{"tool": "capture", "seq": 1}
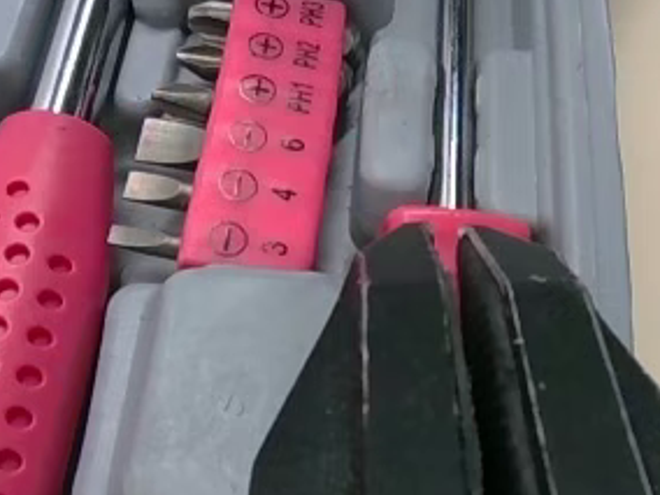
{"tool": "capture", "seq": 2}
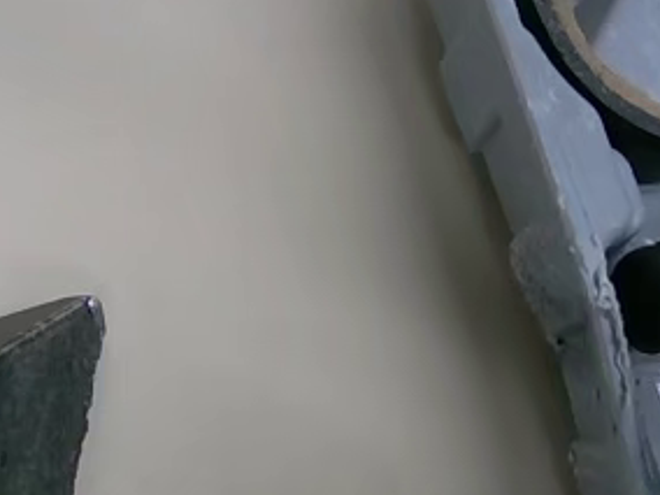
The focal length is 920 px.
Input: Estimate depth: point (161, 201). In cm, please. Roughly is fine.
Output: about 11 cm
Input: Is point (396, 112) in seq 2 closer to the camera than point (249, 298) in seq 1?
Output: no
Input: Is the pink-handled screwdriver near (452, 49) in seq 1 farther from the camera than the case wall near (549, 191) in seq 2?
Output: yes
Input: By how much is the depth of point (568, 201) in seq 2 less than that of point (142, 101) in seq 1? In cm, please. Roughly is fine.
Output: 3 cm
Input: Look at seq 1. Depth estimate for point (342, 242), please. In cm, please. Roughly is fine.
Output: about 12 cm
